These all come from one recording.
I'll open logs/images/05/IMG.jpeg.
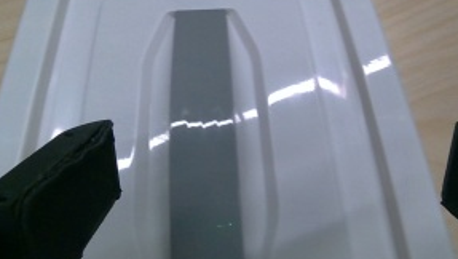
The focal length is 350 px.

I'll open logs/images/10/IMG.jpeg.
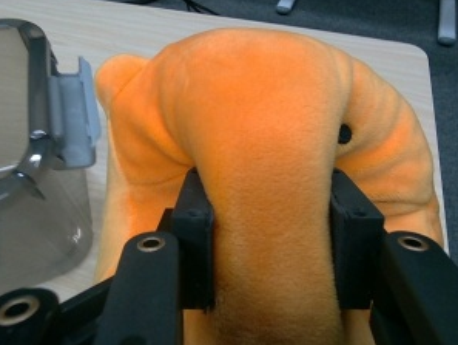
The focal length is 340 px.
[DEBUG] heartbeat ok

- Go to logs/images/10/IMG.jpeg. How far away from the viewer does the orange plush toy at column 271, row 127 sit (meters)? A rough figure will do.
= 0.08
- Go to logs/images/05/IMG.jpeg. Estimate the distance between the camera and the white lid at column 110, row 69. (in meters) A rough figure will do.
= 0.16
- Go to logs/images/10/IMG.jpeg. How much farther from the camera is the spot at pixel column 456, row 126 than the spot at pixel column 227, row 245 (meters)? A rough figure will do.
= 1.07
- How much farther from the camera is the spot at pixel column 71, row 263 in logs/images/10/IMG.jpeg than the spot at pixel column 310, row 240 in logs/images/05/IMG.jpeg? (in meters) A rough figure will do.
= 0.13
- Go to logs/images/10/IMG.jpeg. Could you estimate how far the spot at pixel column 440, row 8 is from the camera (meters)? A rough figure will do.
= 1.55
